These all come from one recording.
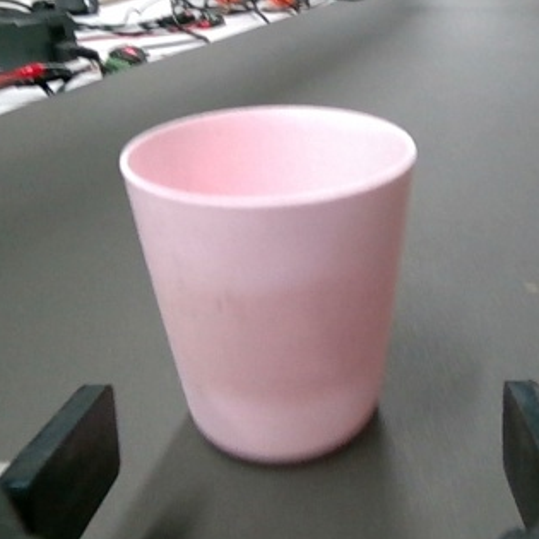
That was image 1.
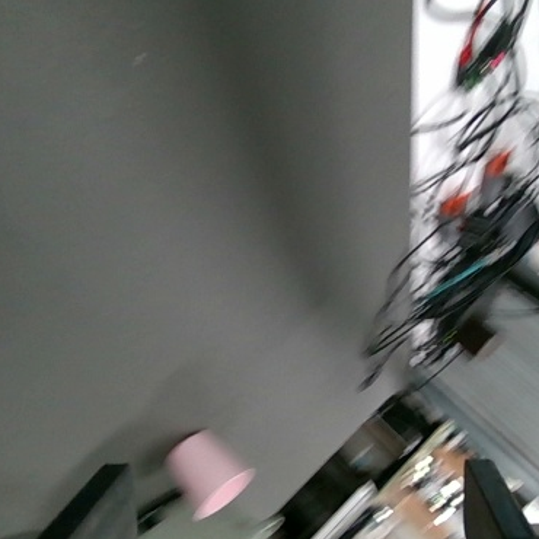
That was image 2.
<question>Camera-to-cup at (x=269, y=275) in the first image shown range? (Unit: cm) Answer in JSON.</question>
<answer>{"answer_cm": 14.7}</answer>
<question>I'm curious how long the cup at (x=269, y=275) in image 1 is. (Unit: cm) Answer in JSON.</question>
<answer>{"answer_cm": 10.1}</answer>
